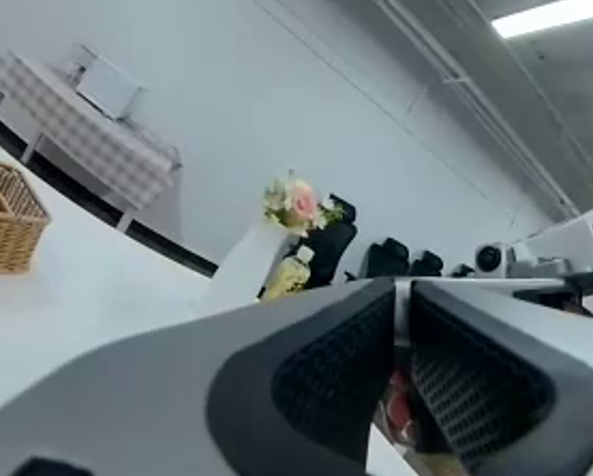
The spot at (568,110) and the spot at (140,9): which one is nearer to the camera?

the spot at (140,9)

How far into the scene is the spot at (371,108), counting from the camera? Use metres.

roughly 2.95 m

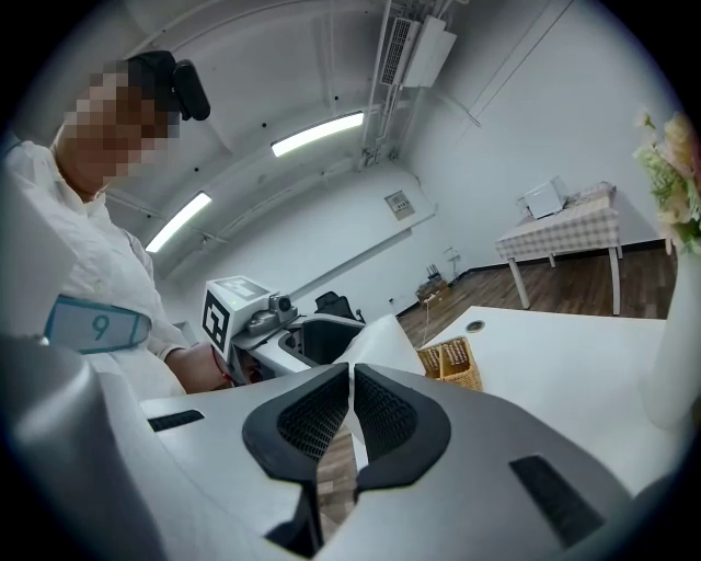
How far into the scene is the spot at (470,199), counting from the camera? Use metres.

roughly 2.19 m

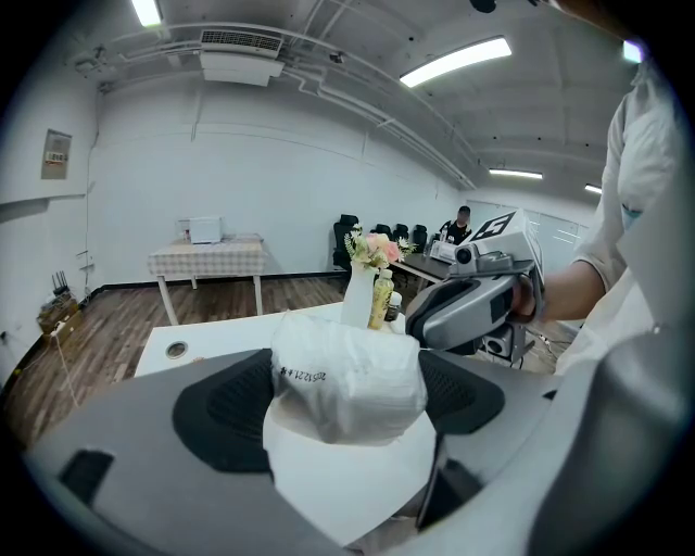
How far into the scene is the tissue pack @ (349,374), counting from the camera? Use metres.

roughly 0.07 m

